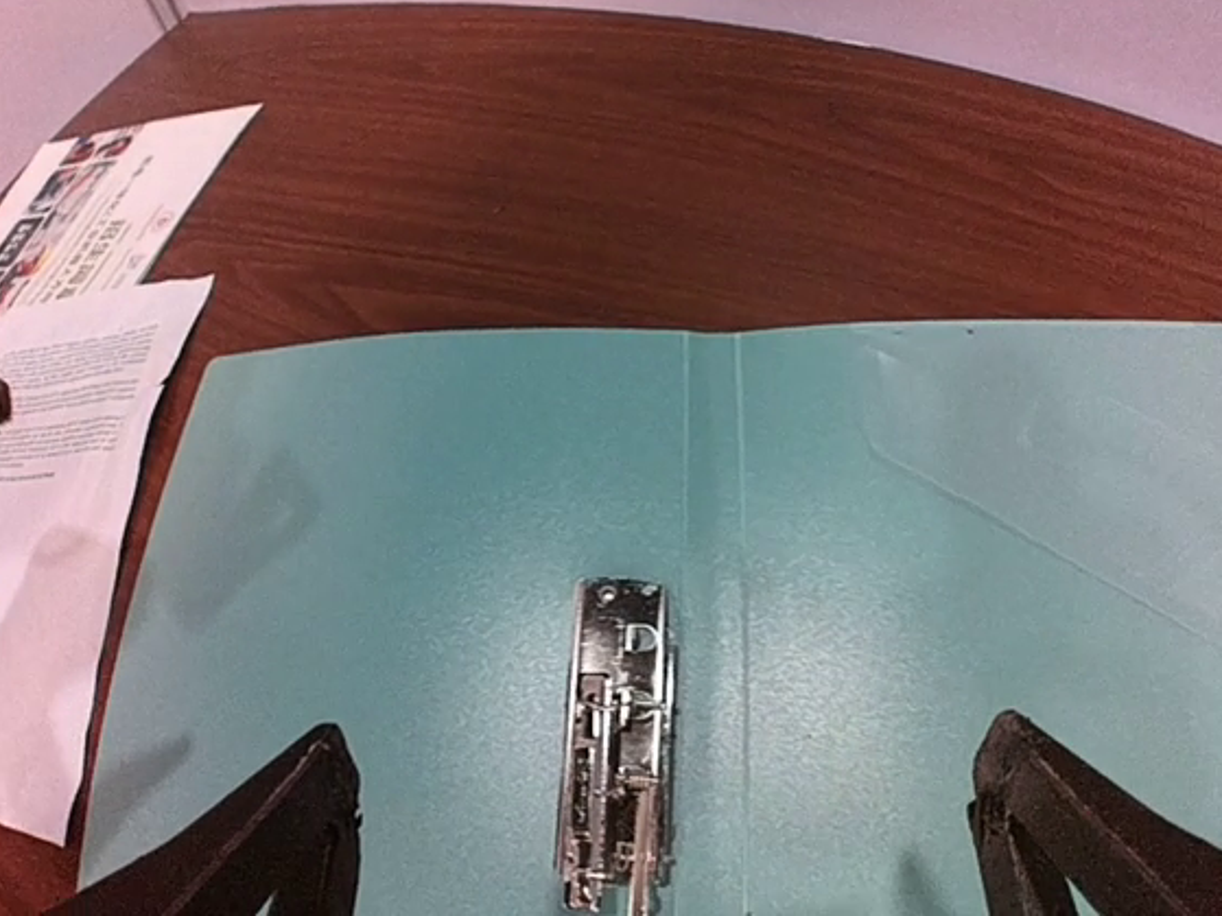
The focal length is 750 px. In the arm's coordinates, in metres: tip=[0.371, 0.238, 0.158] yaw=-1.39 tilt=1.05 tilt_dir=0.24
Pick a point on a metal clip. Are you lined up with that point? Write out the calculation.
Metal clip: pixel (617, 790)
Where the gripper would land if lowered vertically: (710, 812)
Gap right in the picture: about -0.026 m
Gap up in the picture: about 0.007 m
Picture right, in the arm's axes = (cos(yaw), sin(yaw)) = (cos(-1.39), sin(-1.39)) = (0.180, -0.984)
Picture up, in the arm's axes = (-sin(yaw), cos(yaw)) = (0.984, 0.180)
Move = gap right * picture right + gap up * picture up = -0.026 * (0.180, -0.984) + 0.007 * (0.984, 0.180) = (0.002, 0.027) m
Goal = tip + move = (0.371, 0.238) + (0.002, 0.027) = (0.373, 0.265) m
Distance to move = sqrt(0.002^2 + 0.027^2) = 0.027 m
Lined up (within 0.02 m)? 0.027 >= 0.02, so no
